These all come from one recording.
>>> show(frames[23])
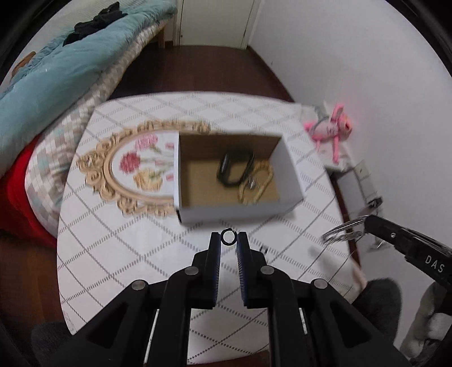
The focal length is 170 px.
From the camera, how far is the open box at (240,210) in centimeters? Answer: 23.0 centimeters
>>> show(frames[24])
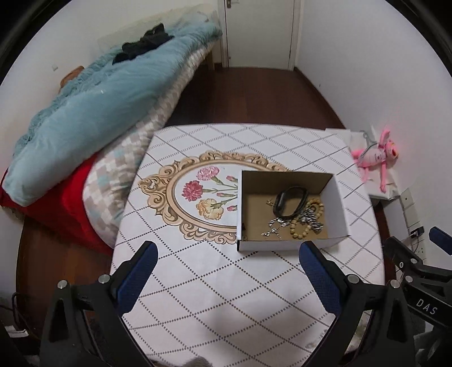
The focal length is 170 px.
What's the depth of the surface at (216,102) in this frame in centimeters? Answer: 131.1 centimeters
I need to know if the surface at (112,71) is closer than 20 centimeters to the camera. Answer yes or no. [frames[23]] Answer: no
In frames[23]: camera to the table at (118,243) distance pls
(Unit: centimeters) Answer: 22.2 centimeters
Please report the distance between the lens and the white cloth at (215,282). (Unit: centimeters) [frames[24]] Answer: 25.8 centimeters
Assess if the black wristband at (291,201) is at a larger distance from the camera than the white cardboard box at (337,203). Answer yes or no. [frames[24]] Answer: yes
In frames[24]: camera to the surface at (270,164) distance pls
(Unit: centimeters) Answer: 38.0 centimeters
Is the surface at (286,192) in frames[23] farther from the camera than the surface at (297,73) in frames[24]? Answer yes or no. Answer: no
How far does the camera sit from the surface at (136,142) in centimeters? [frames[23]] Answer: 30.3 centimeters
